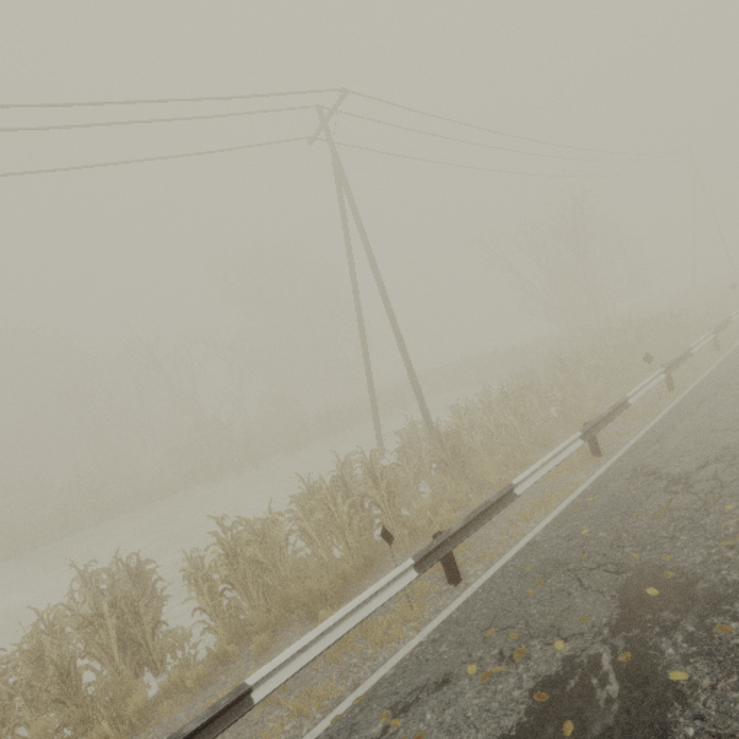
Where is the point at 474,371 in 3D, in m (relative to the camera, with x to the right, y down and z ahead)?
(7.40, 0.20, 31.79)

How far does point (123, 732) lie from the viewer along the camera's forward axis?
6.51 metres

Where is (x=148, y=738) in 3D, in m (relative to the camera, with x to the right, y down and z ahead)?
(-2.88, 4.86, 6.18)

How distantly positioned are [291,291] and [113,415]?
2029 centimetres

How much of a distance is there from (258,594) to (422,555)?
3.65 m

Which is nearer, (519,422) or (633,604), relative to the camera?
(633,604)

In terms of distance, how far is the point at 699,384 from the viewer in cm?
1223

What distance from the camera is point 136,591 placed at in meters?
10.0

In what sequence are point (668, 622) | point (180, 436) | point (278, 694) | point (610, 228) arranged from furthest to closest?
point (610, 228), point (180, 436), point (278, 694), point (668, 622)

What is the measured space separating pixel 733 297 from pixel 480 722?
31.2 metres

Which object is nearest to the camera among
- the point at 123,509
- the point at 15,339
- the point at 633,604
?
the point at 633,604

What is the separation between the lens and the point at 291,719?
5492 mm

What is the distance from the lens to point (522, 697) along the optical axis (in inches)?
167

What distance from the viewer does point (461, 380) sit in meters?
32.1

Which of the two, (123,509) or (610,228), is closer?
(123,509)

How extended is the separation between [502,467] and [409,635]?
218 inches

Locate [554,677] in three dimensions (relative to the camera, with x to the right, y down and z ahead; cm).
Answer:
(181, 301, 431)

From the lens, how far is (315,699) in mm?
5575

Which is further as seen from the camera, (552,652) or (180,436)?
(180,436)
